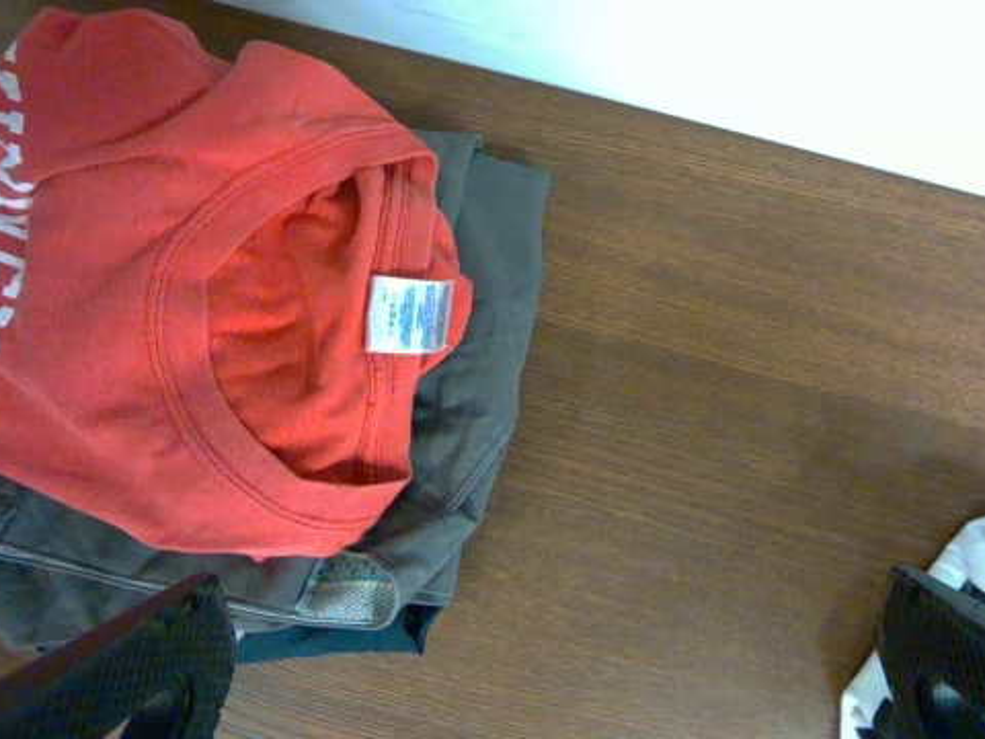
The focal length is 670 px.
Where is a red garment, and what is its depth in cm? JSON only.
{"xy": [140, 366], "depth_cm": 27.6}
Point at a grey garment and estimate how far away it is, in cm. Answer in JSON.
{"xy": [68, 557], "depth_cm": 29.2}
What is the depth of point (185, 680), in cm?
8.4
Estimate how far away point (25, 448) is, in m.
0.279
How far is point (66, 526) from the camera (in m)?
0.292
